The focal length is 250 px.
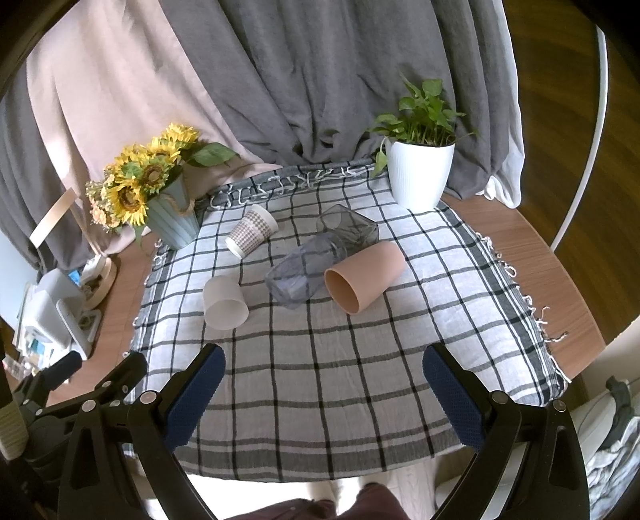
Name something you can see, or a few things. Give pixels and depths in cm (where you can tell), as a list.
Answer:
- white potted plant [420,172]: 40.8 cm
- sunflower vase [172,216]: 45.6 cm
- peach cup [364,276]: 31.7 cm
- clear grey glass [320,256]
- white cup [224,302]: 32.9 cm
- patterned paper cup [252,230]: 44.1 cm

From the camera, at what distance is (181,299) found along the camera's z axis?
16.49 inches

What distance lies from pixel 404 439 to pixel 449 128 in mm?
494

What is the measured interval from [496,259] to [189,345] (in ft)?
1.839

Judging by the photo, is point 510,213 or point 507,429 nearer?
point 507,429

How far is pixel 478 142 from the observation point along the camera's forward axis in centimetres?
38.4

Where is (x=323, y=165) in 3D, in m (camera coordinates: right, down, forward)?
(0.000, -0.278, 0.581)

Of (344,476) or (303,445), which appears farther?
(303,445)

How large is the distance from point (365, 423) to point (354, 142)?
557mm

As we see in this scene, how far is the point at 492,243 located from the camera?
407 millimetres

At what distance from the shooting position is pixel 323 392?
288mm

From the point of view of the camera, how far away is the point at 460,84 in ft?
1.076

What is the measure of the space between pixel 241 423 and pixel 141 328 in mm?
291

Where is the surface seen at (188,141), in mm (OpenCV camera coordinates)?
(-279, -276, 395)

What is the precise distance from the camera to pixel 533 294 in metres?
0.319

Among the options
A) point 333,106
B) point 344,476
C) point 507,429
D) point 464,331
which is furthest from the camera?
point 333,106

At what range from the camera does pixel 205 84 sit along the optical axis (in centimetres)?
40.5

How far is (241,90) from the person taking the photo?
1.276 ft
